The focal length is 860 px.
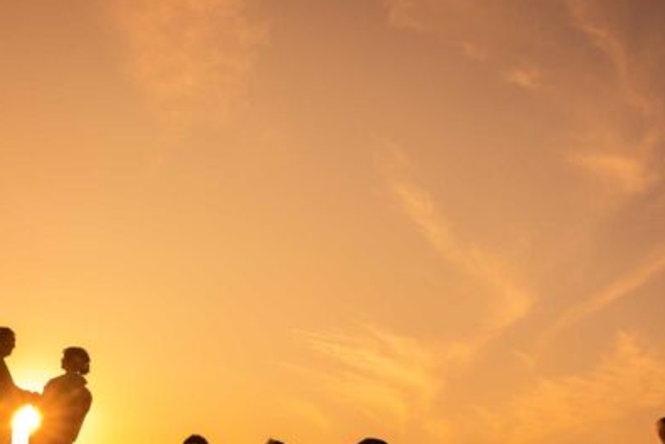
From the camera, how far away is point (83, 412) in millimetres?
17881

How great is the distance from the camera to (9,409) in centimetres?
1765

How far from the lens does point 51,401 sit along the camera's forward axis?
1778 cm

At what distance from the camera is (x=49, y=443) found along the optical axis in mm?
17421
